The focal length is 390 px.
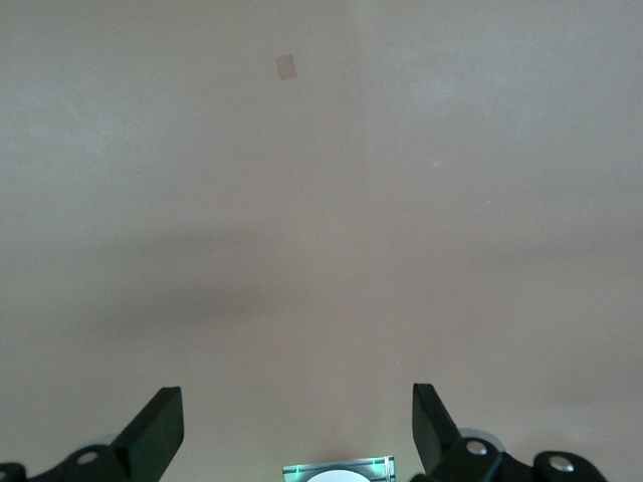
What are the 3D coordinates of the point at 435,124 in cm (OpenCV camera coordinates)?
(15.5, -16.9, 54.2)

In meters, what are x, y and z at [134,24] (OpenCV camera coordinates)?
(-0.249, -0.288, 0.504)

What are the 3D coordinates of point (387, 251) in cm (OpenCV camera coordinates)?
(9.4, 0.9, 58.7)

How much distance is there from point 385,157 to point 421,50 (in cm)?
14.7

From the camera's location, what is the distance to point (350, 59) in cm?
51.9

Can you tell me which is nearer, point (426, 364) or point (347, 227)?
point (347, 227)

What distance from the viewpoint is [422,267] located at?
59.4 centimetres

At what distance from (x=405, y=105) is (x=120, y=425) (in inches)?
27.03

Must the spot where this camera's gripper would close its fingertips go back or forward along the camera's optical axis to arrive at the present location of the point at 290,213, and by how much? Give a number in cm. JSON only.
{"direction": "forward", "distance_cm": 40.5}

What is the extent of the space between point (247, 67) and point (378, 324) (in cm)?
42.1

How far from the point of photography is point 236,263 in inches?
23.10

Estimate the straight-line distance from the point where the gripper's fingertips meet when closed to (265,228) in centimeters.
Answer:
42.6

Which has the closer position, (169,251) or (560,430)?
(169,251)

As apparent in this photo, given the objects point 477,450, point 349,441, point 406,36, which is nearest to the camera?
point 477,450

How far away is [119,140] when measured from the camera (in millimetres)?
539

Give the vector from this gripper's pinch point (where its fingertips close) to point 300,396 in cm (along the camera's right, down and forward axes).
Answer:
(-2.9, 18.9, 48.2)

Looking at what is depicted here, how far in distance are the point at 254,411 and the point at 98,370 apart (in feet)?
0.858

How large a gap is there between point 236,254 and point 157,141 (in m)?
0.194

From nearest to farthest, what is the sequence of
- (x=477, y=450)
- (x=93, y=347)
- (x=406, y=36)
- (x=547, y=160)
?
1. (x=477, y=450)
2. (x=406, y=36)
3. (x=547, y=160)
4. (x=93, y=347)

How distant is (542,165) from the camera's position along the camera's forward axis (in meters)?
0.558

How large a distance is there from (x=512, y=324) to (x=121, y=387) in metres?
0.646

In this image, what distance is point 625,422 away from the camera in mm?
671

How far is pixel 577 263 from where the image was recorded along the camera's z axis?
0.597 m

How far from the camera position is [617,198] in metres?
0.572

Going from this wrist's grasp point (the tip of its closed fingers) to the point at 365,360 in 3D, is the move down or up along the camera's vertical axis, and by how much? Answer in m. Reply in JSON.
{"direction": "down", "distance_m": 0.126}

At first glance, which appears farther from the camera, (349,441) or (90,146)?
(349,441)

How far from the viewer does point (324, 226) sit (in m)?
0.575
